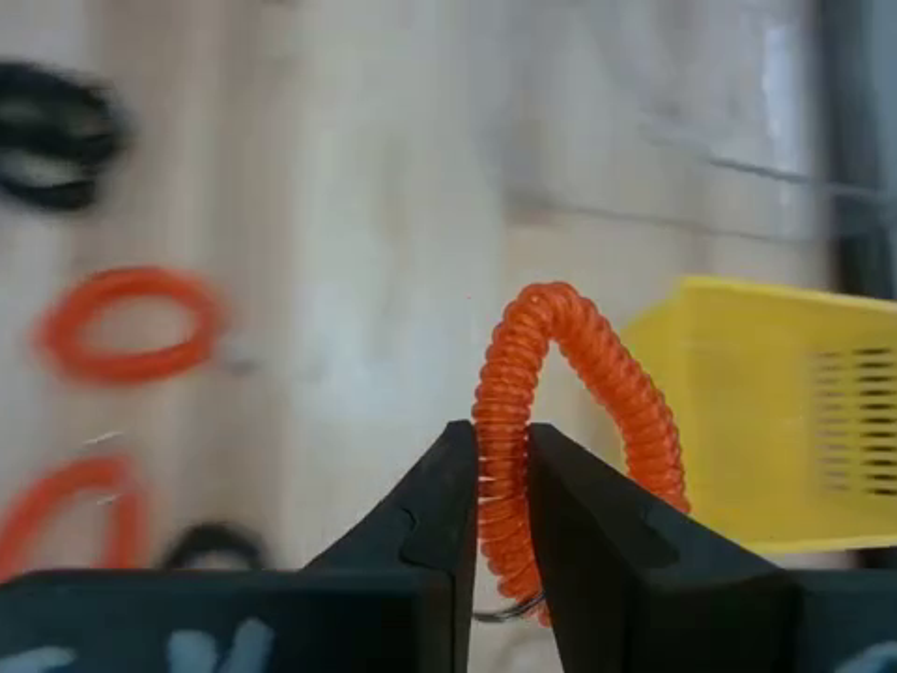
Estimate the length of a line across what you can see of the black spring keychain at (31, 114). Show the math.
Physical size ≈ 4.6 cm
Edges: (6, 193), (46, 70)
Size in the image = √((46 - 6)² + (193 - 70)²) = 129 px
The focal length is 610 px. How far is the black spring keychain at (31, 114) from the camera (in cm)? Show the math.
Distance from the camera = focal length × physical size / size in the image = 610 × 4.6 / 129 = 21.8 cm
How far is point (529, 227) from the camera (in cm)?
29.0
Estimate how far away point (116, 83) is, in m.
0.23
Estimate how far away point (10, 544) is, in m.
0.20
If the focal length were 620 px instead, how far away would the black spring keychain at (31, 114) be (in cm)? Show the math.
Distance from the camera = focal length × physical size / size in the image = 620 × 4.6 / 129 = 22.1 cm
